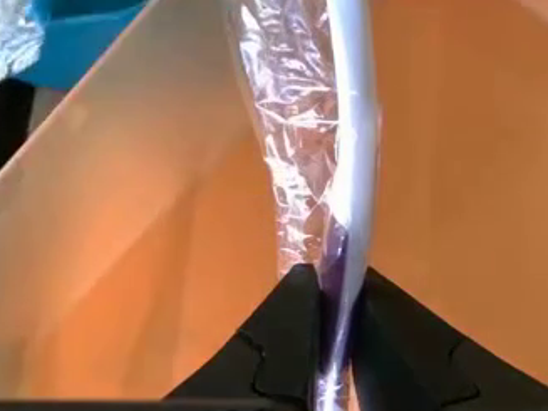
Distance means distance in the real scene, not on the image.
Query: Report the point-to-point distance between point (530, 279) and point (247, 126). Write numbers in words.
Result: eleven centimetres
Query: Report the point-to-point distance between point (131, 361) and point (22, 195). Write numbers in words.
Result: seven centimetres
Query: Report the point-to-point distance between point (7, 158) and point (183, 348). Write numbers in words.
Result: twelve centimetres
